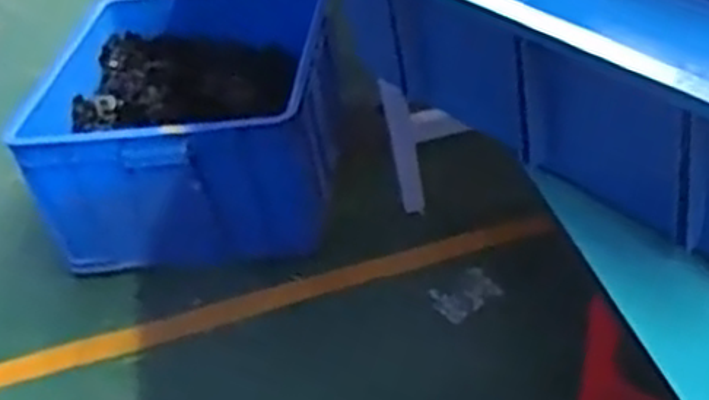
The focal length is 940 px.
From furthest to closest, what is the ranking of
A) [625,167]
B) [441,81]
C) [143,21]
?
1. [143,21]
2. [441,81]
3. [625,167]

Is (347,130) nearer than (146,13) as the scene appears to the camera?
Yes

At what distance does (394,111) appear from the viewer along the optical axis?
6.247ft

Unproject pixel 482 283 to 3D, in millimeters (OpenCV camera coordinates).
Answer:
(226, 148, 1646)

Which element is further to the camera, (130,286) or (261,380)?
(130,286)

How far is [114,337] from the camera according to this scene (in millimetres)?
1681

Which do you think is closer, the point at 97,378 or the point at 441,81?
the point at 441,81

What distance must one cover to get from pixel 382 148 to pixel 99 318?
0.70m

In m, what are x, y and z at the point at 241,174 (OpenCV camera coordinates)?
(-0.201, -0.045, 1.826)

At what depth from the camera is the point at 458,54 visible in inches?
24.78

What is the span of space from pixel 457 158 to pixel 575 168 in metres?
1.29

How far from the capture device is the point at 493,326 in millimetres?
1602

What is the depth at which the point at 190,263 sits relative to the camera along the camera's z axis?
6.273ft

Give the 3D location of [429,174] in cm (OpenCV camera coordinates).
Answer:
(15.3, -5.1, 188.9)

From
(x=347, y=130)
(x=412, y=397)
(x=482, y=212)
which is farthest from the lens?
(x=347, y=130)

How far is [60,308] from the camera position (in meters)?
1.84

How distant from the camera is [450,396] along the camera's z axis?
1.58 meters

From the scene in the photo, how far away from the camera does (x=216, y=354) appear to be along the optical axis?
5.438 ft

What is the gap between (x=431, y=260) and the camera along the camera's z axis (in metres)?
1.69

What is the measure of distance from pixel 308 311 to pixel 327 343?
0.08 metres

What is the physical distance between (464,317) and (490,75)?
1063 millimetres

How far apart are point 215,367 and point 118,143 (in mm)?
432

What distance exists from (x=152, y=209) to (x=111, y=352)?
288 millimetres
